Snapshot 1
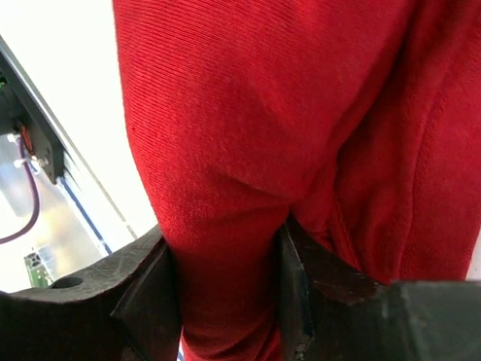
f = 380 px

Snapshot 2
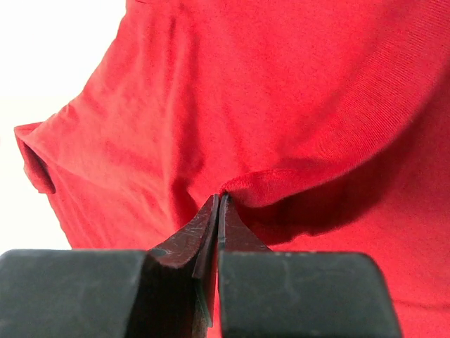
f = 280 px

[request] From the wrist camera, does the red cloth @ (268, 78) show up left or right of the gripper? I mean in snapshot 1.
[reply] right
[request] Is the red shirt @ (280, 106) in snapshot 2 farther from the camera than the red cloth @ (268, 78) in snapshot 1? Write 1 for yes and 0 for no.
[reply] 1
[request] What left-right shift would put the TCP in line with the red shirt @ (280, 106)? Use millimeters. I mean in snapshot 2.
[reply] right: 34
